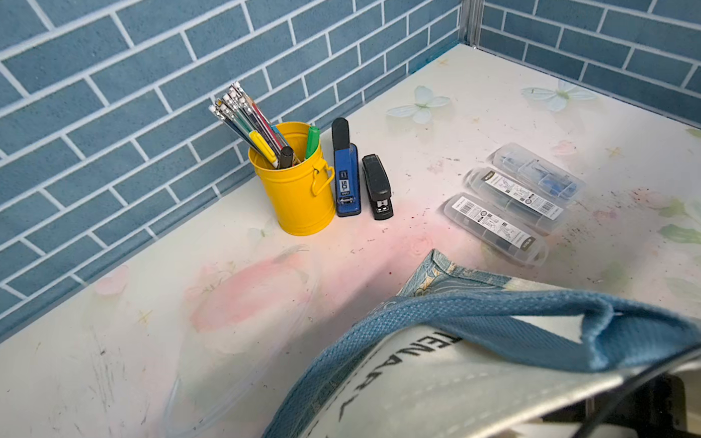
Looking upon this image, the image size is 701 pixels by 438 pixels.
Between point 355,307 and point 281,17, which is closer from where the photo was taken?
point 355,307

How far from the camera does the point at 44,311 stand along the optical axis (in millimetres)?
506

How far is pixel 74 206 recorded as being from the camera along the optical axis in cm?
48.3

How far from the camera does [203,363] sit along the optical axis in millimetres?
399

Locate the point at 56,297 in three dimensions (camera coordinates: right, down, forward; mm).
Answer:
(-450, 115, 515)

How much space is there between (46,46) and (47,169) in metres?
0.14

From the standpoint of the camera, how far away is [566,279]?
0.40m

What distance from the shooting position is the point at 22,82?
0.40 metres

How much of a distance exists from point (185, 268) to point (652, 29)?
2.658 feet

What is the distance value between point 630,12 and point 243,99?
2.074ft

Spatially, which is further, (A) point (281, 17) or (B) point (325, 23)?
(B) point (325, 23)

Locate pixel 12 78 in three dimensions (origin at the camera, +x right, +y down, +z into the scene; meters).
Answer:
(-0.366, -0.140, 0.395)

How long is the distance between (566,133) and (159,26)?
0.61 meters

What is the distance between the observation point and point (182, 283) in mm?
483

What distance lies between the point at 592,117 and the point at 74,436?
0.84 meters

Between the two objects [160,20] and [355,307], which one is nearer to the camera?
[355,307]

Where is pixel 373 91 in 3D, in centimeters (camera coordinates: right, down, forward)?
(4.8, -23.7, 72.3)

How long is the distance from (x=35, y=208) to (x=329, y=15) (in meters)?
0.50

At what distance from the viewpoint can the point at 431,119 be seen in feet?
2.10

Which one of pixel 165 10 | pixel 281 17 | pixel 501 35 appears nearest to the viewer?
pixel 165 10

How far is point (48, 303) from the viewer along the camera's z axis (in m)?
0.51

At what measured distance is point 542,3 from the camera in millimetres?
674

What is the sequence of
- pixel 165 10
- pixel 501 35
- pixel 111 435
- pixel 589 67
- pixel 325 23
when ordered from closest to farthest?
pixel 111 435
pixel 165 10
pixel 325 23
pixel 589 67
pixel 501 35
